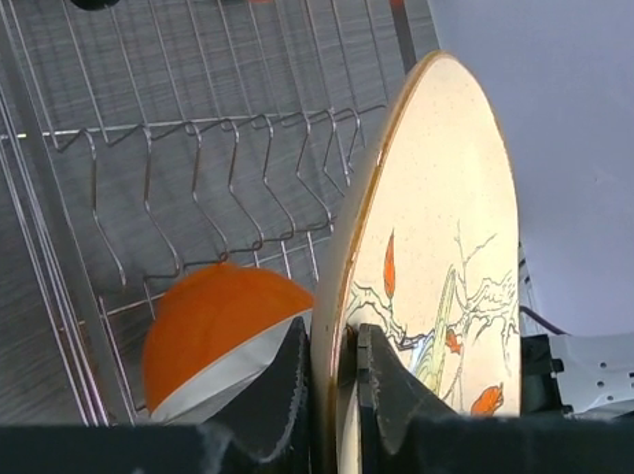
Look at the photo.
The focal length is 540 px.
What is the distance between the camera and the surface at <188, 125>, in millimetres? From the lens, the surface at <188, 125> is about 410 millimetres away.
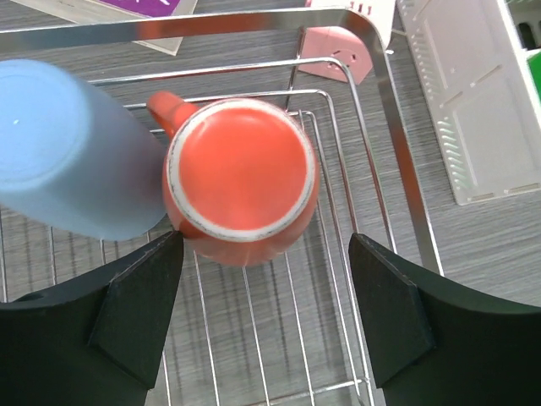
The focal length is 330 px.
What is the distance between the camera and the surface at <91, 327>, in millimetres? From the lens, the surface at <91, 327> is about 75 millimetres away.
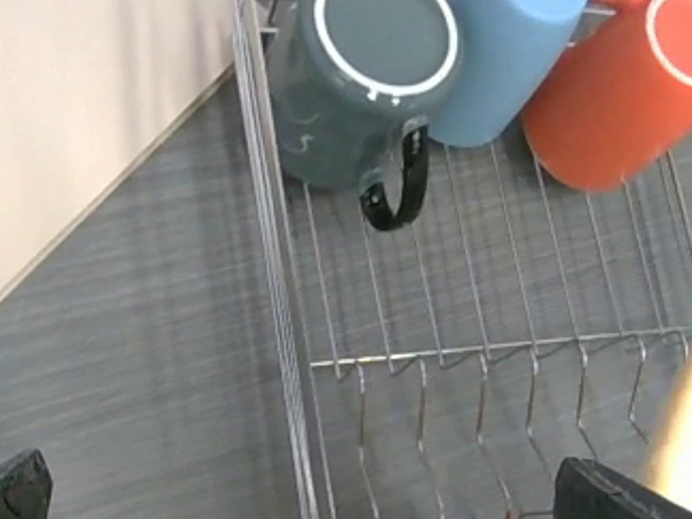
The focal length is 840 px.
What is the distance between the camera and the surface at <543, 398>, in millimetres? From the lens, the surface at <543, 398> is about 495 millimetres away.
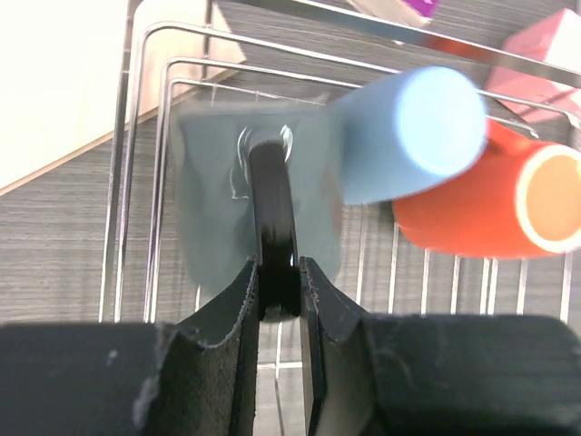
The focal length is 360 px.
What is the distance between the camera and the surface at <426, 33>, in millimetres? From the lens, the surface at <426, 33> is about 184 millimetres away.
